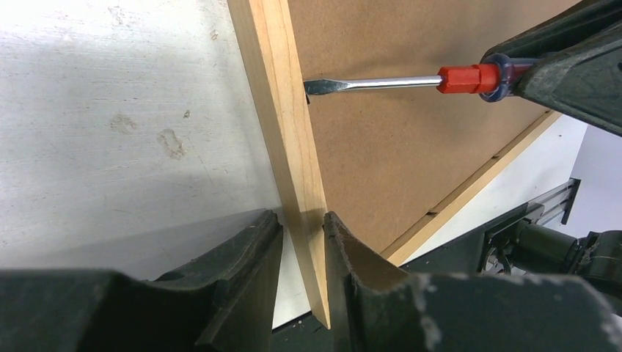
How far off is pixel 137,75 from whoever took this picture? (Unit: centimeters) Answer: Pixel 137,75 sits about 9.8 cm away.
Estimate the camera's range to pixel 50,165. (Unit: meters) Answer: Close to 0.091 m.
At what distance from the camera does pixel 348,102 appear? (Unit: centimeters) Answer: 15.2 cm from the camera.
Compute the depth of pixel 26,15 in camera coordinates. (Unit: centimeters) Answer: Close to 7.9 cm.
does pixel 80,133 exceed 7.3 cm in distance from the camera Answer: Yes
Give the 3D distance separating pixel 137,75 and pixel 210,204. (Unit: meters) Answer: Somewhere around 0.054 m.
